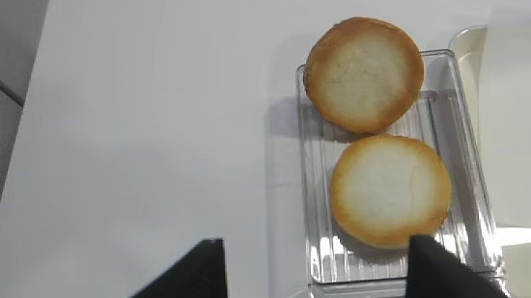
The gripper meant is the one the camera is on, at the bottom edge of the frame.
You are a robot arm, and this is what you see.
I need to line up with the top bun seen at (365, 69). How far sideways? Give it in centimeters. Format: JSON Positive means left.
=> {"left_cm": -5}
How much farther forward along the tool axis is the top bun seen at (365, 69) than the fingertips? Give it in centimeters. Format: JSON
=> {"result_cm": 29}
